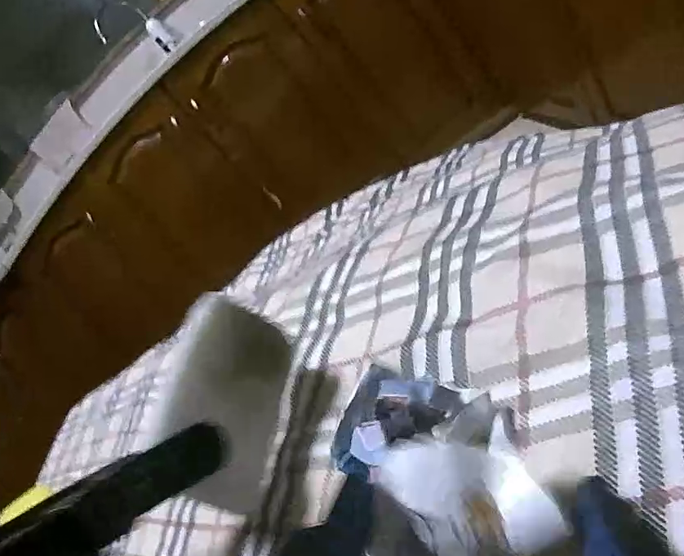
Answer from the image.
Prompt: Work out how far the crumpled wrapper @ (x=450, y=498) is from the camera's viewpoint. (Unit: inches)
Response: 4.1 inches

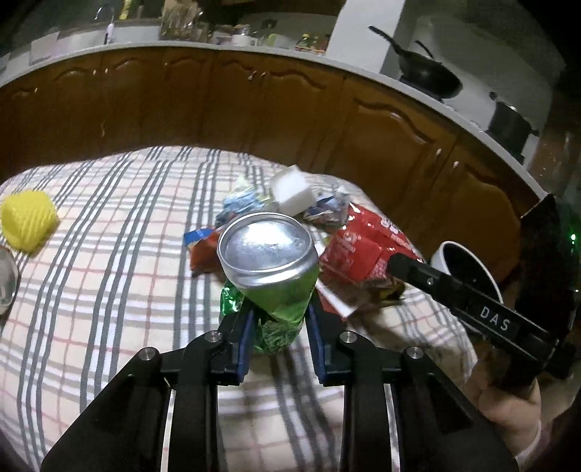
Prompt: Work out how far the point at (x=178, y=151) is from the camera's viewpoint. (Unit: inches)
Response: 19.3 inches

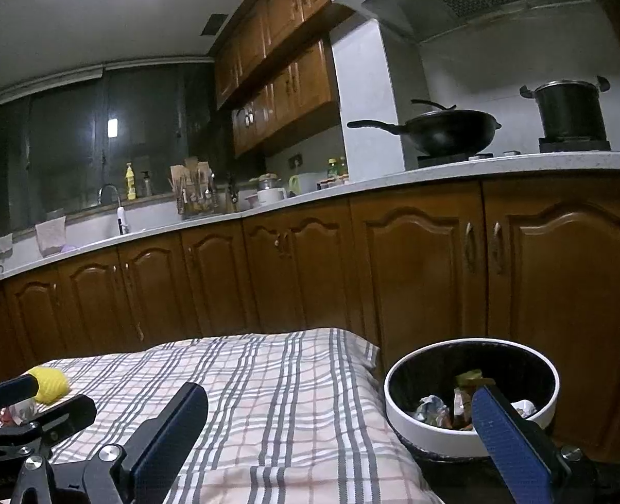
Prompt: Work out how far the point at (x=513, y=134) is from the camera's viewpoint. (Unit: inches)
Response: 38.9 inches

